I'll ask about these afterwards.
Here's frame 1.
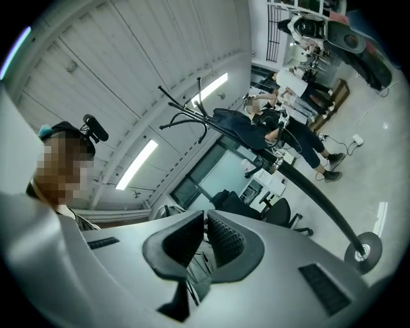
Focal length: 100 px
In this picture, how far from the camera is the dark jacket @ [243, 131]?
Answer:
I'd estimate 0.33 m.
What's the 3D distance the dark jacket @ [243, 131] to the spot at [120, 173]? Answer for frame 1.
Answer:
I get 2.41 m.
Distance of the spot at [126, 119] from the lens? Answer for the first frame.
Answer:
1.26 m from the camera.
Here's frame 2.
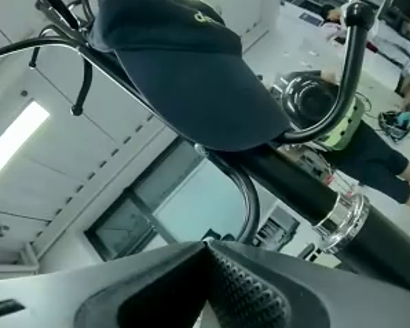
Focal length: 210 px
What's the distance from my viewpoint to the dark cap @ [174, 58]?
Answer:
It's roughly 0.13 m from the lens.
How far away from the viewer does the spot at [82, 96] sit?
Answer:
It's roughly 0.32 m from the lens.
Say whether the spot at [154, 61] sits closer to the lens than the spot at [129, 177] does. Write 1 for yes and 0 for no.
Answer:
1
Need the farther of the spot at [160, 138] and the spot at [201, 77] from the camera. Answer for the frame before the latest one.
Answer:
The spot at [160, 138] is the more distant one.
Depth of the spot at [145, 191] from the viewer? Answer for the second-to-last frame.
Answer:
Around 2.66 m.
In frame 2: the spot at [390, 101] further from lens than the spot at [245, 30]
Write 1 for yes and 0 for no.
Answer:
0
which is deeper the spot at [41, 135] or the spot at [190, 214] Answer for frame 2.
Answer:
It's the spot at [190, 214].
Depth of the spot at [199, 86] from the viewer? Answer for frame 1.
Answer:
Depth: 0.44 m.
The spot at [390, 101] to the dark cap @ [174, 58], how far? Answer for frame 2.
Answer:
About 3.26 m.
